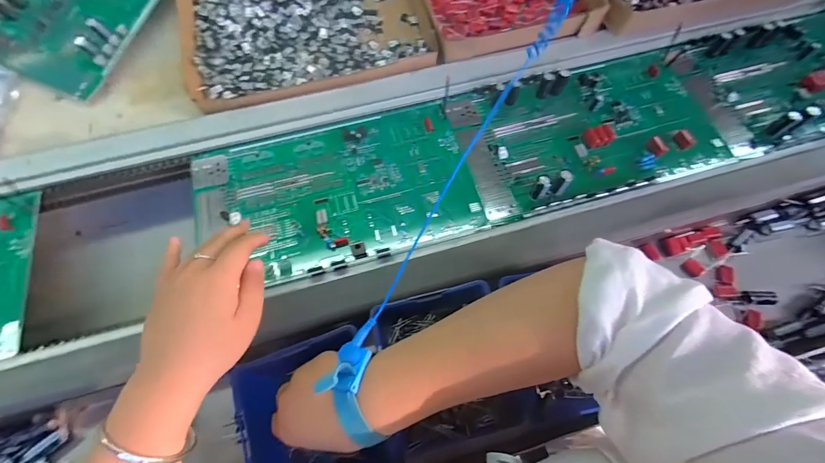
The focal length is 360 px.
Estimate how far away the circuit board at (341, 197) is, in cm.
41.4
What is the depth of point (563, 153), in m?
0.42
